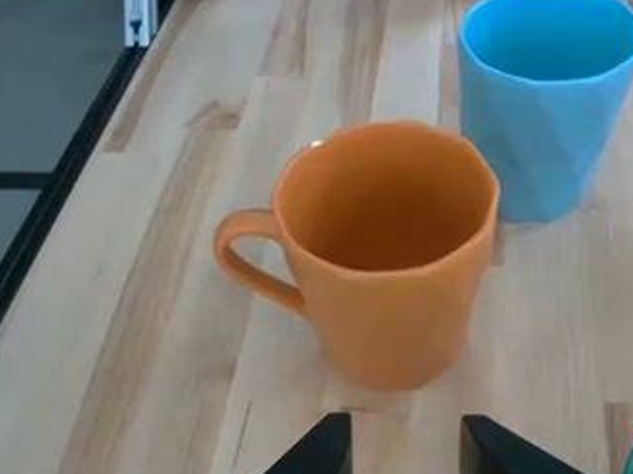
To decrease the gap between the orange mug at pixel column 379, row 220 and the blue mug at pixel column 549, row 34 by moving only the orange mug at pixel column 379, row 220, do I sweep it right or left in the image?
right
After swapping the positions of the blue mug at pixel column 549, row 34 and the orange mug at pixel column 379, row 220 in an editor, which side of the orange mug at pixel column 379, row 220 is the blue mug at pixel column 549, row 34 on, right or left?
left
